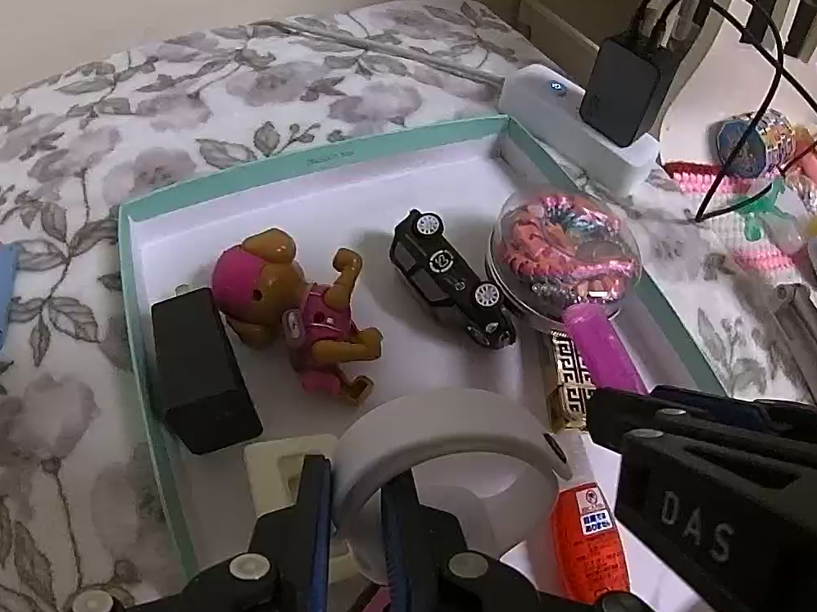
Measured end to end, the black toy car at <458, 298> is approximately 2.8 inches.
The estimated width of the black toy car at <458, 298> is 1.0 inches.
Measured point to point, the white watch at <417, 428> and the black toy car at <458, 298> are 4.1 inches apart.
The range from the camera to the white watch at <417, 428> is 4.2 inches.
